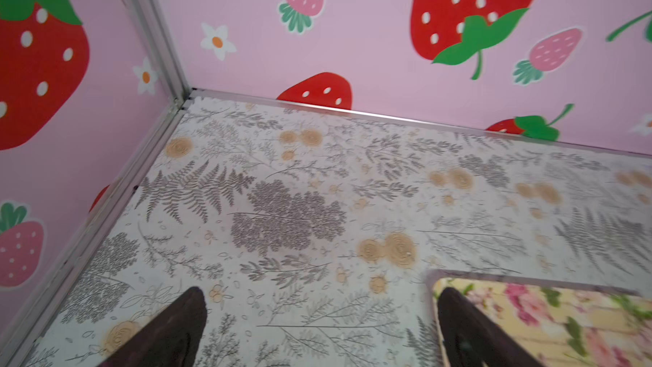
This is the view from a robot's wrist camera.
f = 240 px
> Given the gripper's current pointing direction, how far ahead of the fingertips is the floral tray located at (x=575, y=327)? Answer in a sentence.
The forward distance from the fingertips along the approach axis to the floral tray located at (x=575, y=327) is 4.0 in.
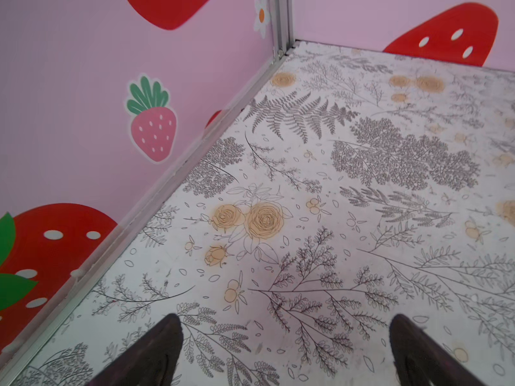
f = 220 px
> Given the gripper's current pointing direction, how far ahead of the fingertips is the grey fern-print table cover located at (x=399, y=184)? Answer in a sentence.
The forward distance from the fingertips along the approach axis to the grey fern-print table cover located at (x=399, y=184) is 5.7 in.
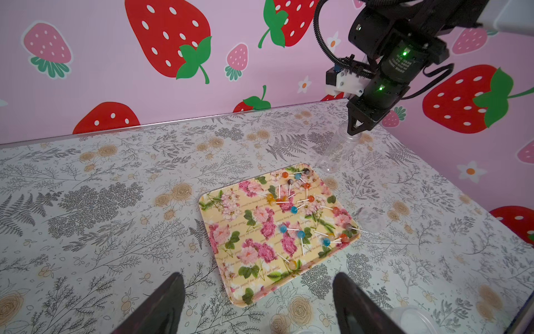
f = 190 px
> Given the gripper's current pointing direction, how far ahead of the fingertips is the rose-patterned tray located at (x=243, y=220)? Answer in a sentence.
The forward distance from the fingertips along the approach axis to the rose-patterned tray located at (x=243, y=220) is 9.3 in.
